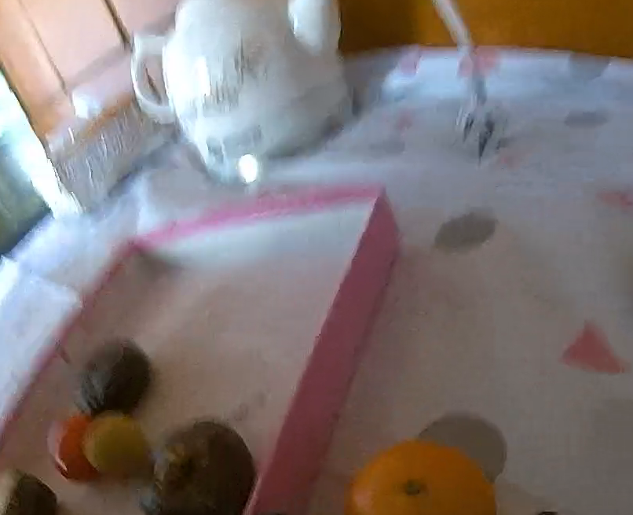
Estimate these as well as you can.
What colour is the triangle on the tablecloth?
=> Pinkish red
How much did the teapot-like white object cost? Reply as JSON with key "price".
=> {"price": "can't tell from the photo"}
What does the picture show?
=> A blurry view of a table with a patterned cloth, holding a shallow pink-edged box with small round items in it, an orange fruit and a white pot with a handle.
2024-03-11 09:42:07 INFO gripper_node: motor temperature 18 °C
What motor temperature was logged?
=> 18 °C
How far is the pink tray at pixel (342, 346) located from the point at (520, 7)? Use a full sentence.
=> The Euclidean distance from the pink tray at pixel (342, 346) to the point at (520, 7) measures 335 millimeters.
